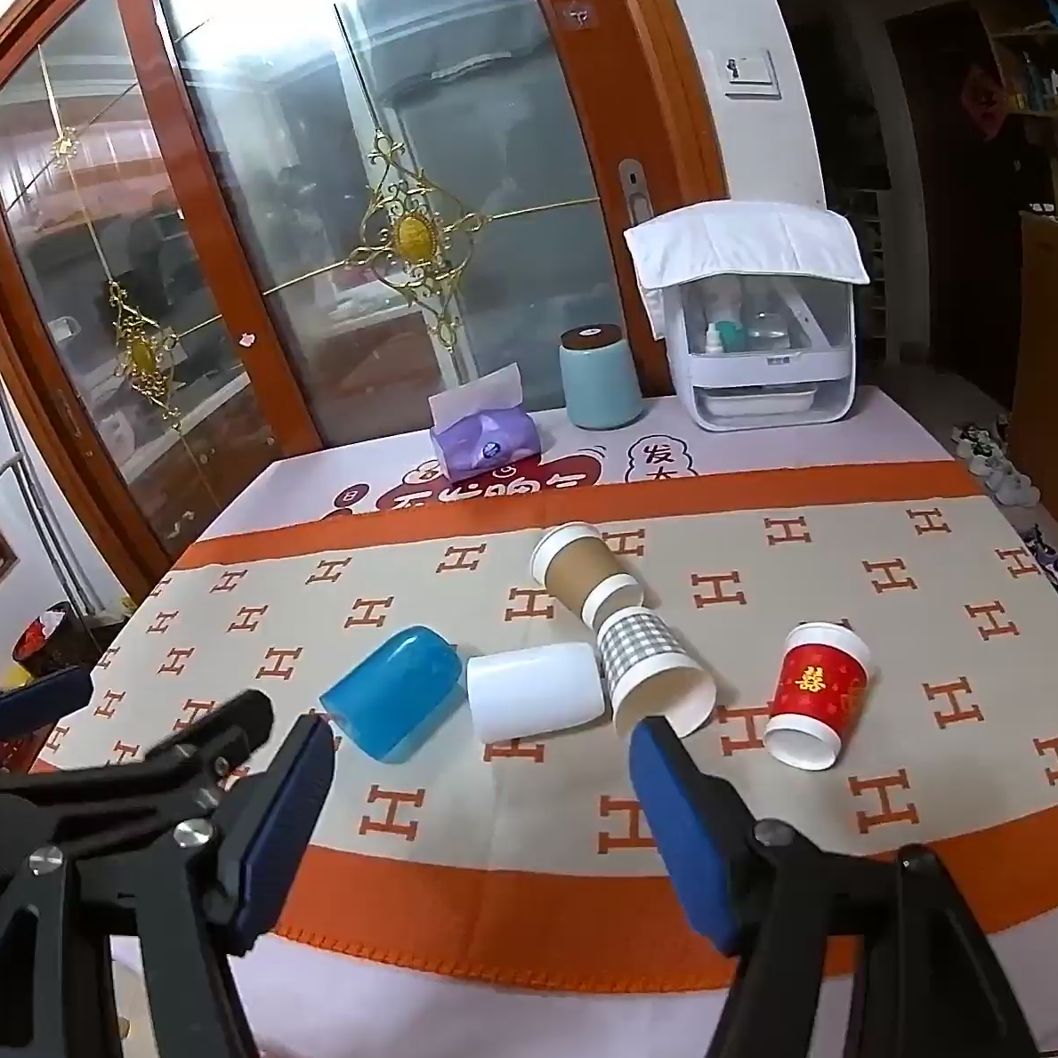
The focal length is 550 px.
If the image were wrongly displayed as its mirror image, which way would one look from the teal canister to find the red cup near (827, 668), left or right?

Left

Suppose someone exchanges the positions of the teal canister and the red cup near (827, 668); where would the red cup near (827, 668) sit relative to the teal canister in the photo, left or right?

Left

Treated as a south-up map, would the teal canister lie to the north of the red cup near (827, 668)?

No

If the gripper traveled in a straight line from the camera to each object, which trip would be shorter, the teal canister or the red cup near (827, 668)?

The red cup

